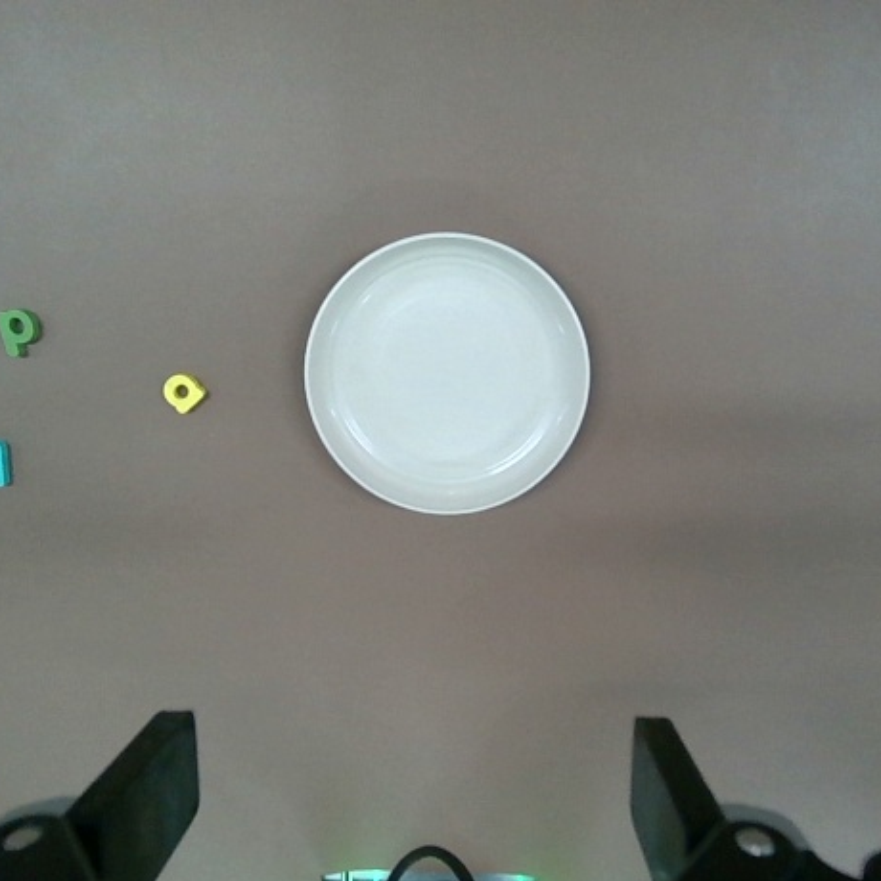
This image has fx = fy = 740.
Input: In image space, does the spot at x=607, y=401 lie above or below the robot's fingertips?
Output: above
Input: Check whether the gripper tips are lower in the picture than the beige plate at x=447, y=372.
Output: yes
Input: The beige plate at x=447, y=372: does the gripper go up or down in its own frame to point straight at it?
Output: up
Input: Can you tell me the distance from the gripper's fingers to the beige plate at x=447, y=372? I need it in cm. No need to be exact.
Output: 39 centimetres
